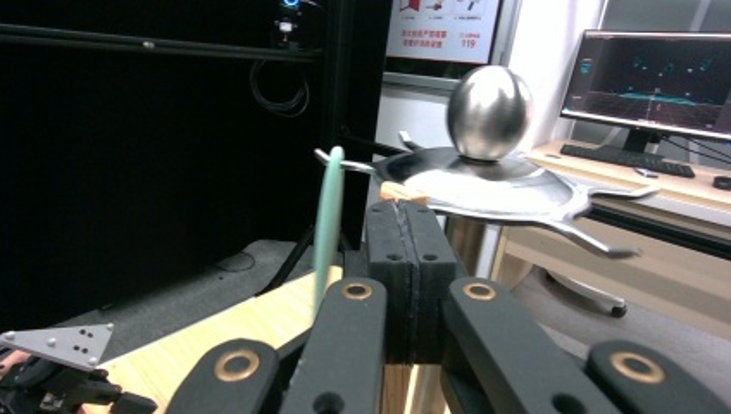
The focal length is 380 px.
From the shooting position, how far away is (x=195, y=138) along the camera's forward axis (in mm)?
1405

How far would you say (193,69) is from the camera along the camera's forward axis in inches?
51.61

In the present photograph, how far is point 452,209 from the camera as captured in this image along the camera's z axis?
0.413ft

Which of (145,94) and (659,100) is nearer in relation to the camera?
(145,94)

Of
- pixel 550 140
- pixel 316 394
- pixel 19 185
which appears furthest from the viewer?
pixel 550 140

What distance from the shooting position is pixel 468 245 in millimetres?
168

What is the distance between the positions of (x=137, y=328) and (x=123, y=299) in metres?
0.137

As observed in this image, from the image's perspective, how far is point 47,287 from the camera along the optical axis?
1213mm

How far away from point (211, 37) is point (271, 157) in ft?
1.811

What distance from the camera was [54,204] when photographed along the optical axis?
1146 millimetres

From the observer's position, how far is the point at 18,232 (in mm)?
1107

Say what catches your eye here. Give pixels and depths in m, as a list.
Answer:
- lit monitor (664,81): 1.363 m

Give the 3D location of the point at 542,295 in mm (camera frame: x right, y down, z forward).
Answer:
(867, 427, 1811)

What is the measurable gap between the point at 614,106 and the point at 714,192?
1.695 ft

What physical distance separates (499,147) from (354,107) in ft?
4.974

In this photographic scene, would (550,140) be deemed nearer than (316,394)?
No

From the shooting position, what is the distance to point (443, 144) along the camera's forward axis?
1604 millimetres

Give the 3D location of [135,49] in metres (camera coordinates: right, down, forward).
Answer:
(-0.664, -0.462, 1.079)
